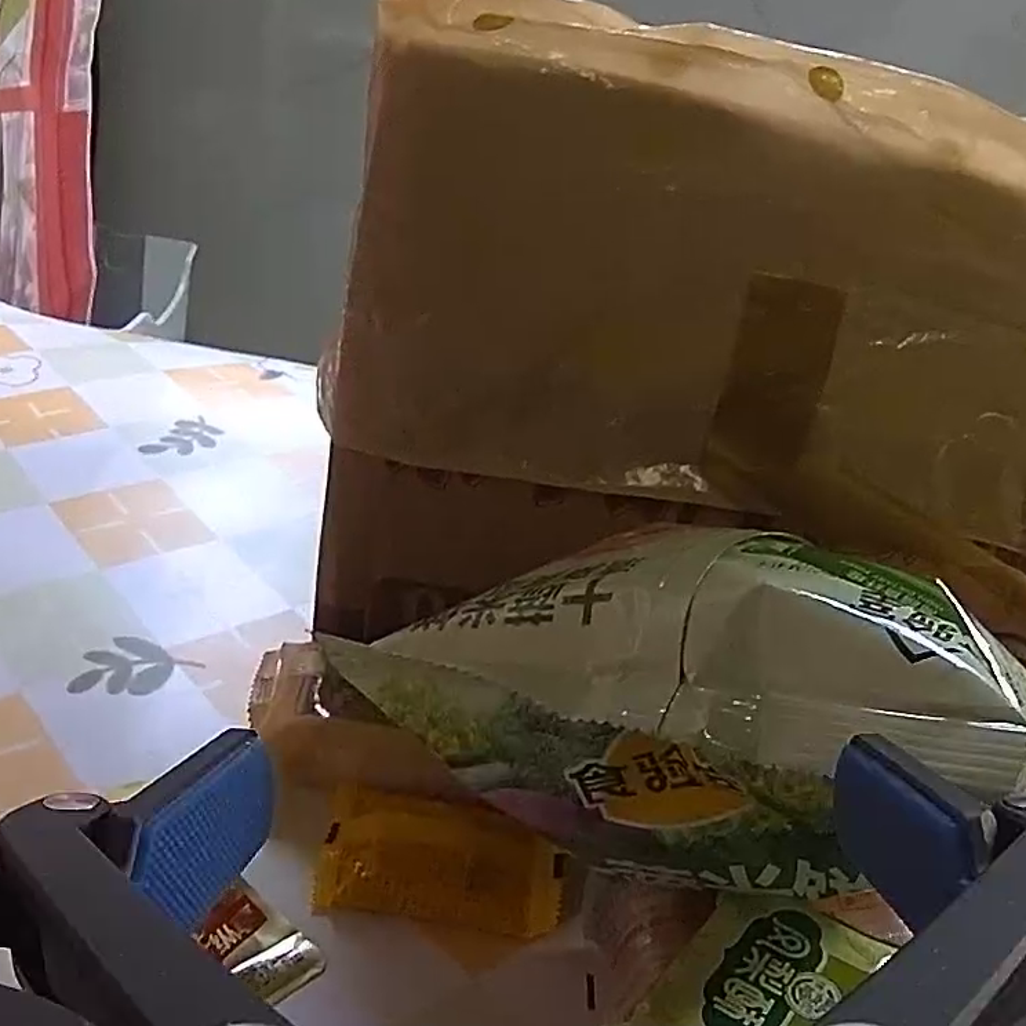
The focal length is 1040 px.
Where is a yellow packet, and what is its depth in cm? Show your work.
Location: (400, 855)
Endpoints: (323, 846), (564, 879)
Size in pixels = √((564 - 323)² + (879 - 846)²) = 243 px
True size ≈ 7.0 cm
Distance from the camera = focal length · true size / size in pixels = 1040 · 7.0 / 243 = 30.0 cm
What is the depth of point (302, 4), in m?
1.32
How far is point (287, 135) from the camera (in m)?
1.42
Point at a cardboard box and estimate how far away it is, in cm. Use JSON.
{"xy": [691, 269], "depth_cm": 27.1}
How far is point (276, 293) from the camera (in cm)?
153.3
